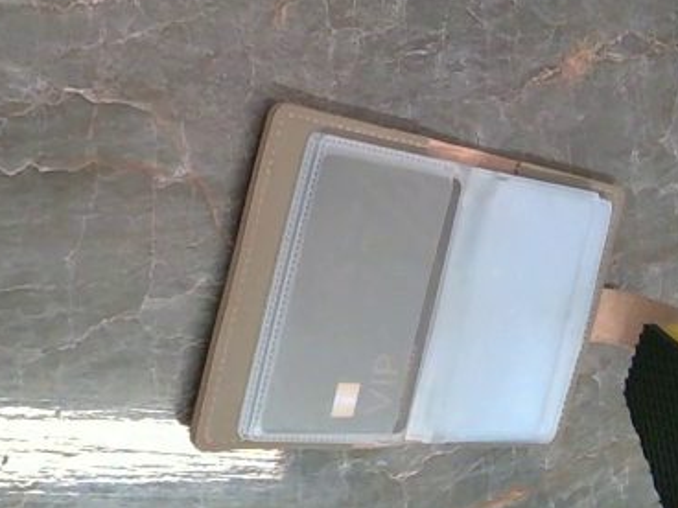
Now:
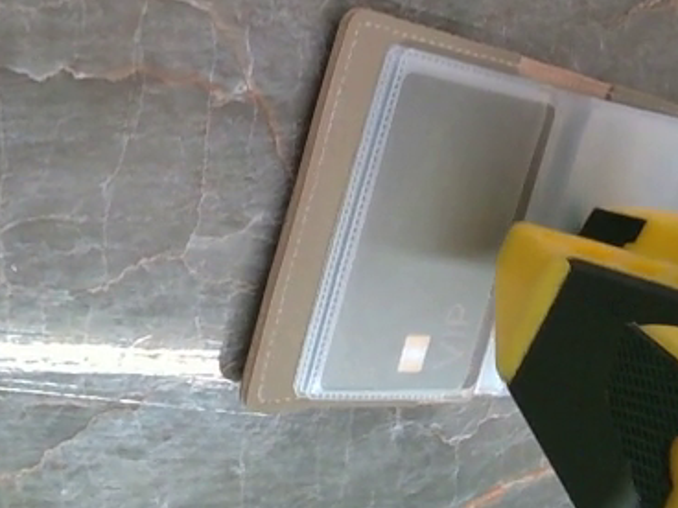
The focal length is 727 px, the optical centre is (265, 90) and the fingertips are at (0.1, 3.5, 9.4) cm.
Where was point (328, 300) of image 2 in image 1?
[266, 351]
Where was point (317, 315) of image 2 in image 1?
[257, 364]
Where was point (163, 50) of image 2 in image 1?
[112, 145]
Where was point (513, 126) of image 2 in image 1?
[424, 196]
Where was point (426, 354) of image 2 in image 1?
[357, 400]
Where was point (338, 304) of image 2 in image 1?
[274, 354]
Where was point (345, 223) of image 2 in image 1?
[278, 283]
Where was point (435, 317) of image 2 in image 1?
[364, 366]
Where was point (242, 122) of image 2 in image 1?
[183, 200]
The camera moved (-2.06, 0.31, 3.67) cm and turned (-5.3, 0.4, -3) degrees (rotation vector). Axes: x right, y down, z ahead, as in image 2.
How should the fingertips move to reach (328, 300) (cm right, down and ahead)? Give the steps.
Match in image 1: (266, 351)
Lens distortion: small
Without the rotation = (266, 351) rotated by (5.3, -0.4, 3) degrees = (249, 277)
Disparity in x = 249 - 328 = -79 px
Pixels from centre = 249 - 265 = -16 px
Depth = (focal length * move right - pixels from centre * move ahead) / disparity = (727 * (-2.06) - (-16) * 3.67) / (-79) = (-1497.62 - (-58.72)) / (-79) = -1438.9 / (-79) = 18.2 cm
Right of the camera = (x - centre x) * depth / focal length = (328 - 265) * 18.2 / 727 = 1.6 cm
Down from the camera = (y - centre y) * depth / focal length = (300 - 90) * 18.2 / 727 = 5.3 cm
Offset = (right, down, depth) - fingertips = (1.6, 5.3, 18.2) - (0.1, 3.5, 9.4) = (1.5, 1.8, 8.8) cm
Would the fingertips close on that exact spot? no
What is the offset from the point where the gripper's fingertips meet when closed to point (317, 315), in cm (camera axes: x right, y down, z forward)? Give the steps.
Match in image 1: (257, 364)
Lens distortion: small
Without the rotation = (257, 364) rotated by (5.3, -0.4, 3) degrees = (240, 289)
Disparity in x = 240 - 317 = -77 px
Pixels from centre = 240 - 265 = -25 px
Depth = (focal length * move right - pixels from centre * move ahead) / disparity = (727 * (-2.06) - (-25) * 3.67) / (-77) = (-1497.62 - (-91.75)) / (-77) = -1405.87 / (-77) = 18.3 cm
Right of the camera = (x - centre x) * depth / focal length = (317 - 265) * 18.3 / 727 = 1.3 cm
Down from the camera = (y - centre y) * depth / focal length = (315 - 90) * 18.3 / 727 = 5.7 cm
Offset = (right, down, depth) - fingertips = (1.3, 5.7, 18.3) - (0.1, 3.5, 9.4) = (1.2, 2.2, 8.9) cm
Would the fingertips close on that exact spot? no
